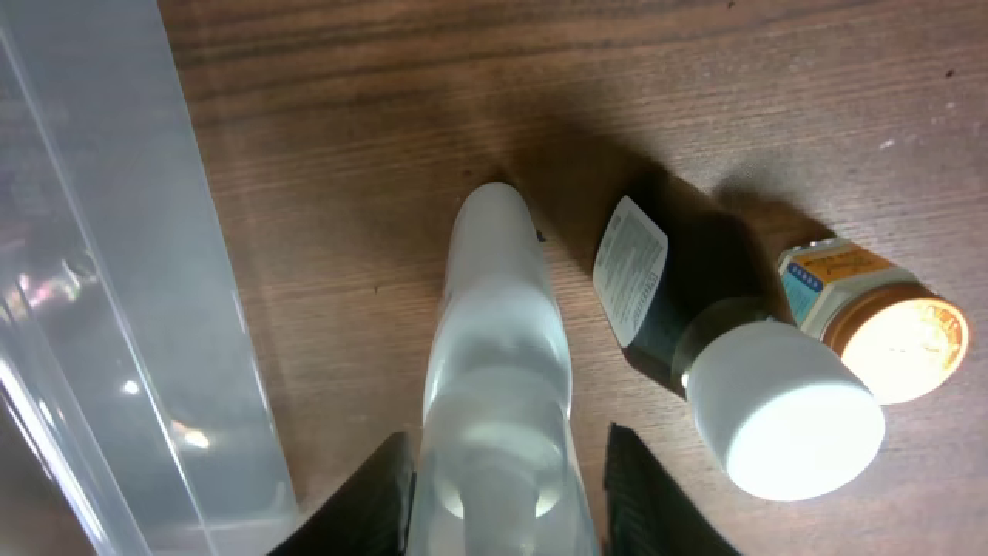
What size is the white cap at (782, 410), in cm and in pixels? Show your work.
Physical size ≈ 2.9 cm
Edges: (722, 467), (837, 359)
Size in the image = √((837 − 722)² + (467 − 359)²) = 158 px
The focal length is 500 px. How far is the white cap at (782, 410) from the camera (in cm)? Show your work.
Depth = focal length × physical size ÷ size in the image = 500 × 2.9 ÷ 158 = 9.2 cm
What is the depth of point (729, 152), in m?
0.179
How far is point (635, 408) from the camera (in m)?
0.225
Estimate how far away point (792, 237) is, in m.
0.192
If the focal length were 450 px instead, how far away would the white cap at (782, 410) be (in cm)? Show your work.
Depth = focal length × physical size ÷ size in the image = 450 × 2.9 ÷ 158 = 8.3 cm
